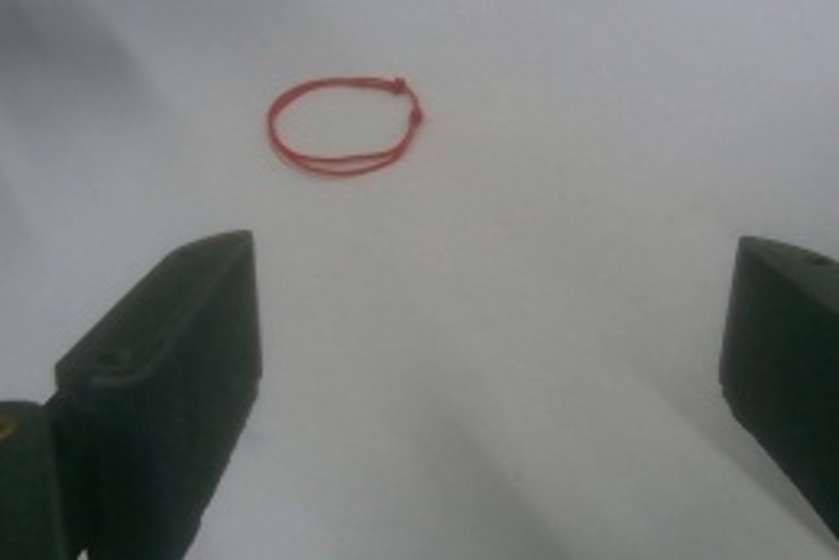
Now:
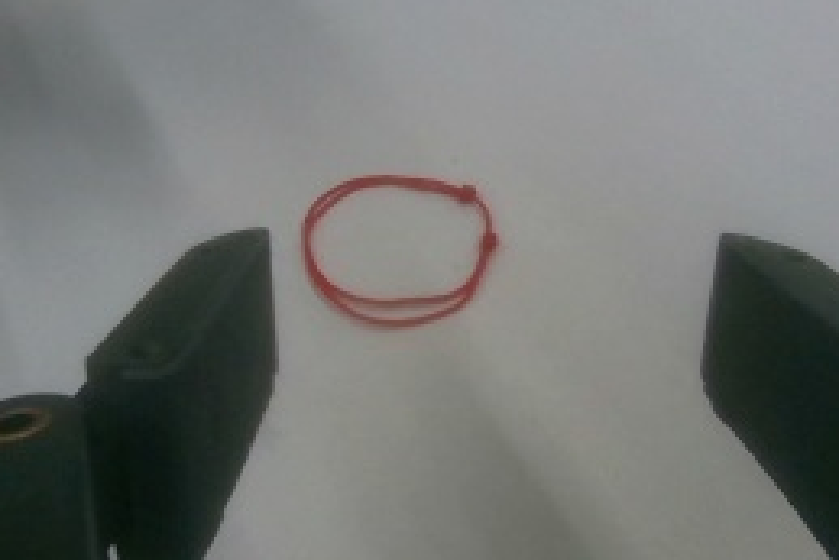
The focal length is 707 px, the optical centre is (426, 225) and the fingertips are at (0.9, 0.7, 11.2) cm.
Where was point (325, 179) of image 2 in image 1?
[282, 84]
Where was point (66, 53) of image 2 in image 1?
[58, 12]
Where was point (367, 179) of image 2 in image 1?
[317, 82]
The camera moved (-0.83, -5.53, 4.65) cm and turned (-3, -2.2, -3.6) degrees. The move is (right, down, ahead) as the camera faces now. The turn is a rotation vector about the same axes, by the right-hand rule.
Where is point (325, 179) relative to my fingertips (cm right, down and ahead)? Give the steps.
Match in image 1: (282, 84)
Lens distortion: small
With the camera's turn undone = (282, 84) rotated by (3, 2.2, 3.6) degrees = (319, 38)
Disparity in y = 38 - 179 = -141 px
Pixels from centre = 38 - 225 = -187 px
Depth = (focal length * move down - pixels from centre * move ahead) / disparity = (707 * (-5.53) - (-187) * 4.65) / (-141) = (-3909.71 - (-869.55)) / (-141) = -3040.16 / (-141) = 21.6 cm
Right of the camera = (x - centre x) * depth / focal length = (325 - 426) * 21.6 / 707 = -3.1 cm
Down from the camera = (y - centre y) * depth / focal length = (179 - 225) * 21.6 / 707 = -1.4 cm
From the fingertips = (right, down, depth) - fingertips = (-3.1, -1.4, 21.6) - (0.9, 0.7, 11.2) = (-4.0, -2.1, 10.4) cm
Would closing now pinch that exact spot? no
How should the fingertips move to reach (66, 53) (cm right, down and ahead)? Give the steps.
Match in image 1: (58, 12)
Lens distortion: small
With the camera's turn undone = (58, 12) rotated by (3, 2.2, 3.6) degrees = (101, -47)
Disparity in y = -47 - 53 = -100 px
Pixels from centre = -47 - 225 = -272 px
Depth = (focal length * move down - pixels from centre * move ahead) / disparity = (707 * (-5.53) - (-272) * 4.65) / (-100) = (-3909.71 - (-1264.8)) / (-100) = -2644.91 / (-100) = 26.4 cm
Right of the camera = (x - centre x) * depth / focal length = (66 - 426) * 26.4 / 707 = -13.4 cm
Down from the camera = (y - centre y) * depth / focal length = (53 - 225) * 26.4 / 707 = -6.4 cm
From the fingertips = (right, down, depth) - fingertips = (-13.4, -6.4, 26.4) - (0.9, 0.7, 11.2) = (-14.3, -7.1, 15.2) cm
Would closing now pinch that exact spot? no
